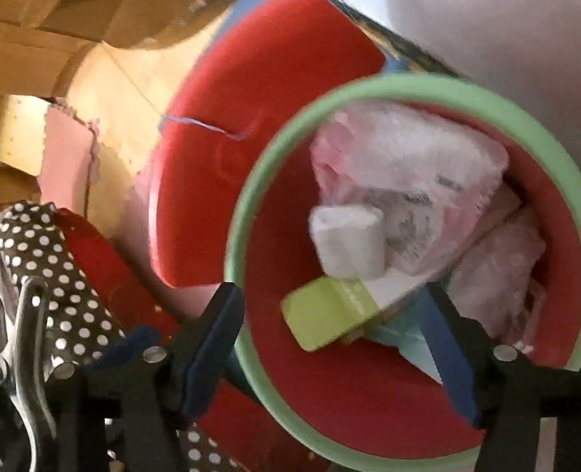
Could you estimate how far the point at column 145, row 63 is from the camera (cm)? 93.0 cm
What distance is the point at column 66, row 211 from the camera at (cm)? 96.2 cm
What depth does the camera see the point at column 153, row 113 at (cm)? 93.5 cm
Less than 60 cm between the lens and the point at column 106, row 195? no
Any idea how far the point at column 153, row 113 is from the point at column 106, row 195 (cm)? 39.8 cm
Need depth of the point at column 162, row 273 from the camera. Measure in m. 0.282 m
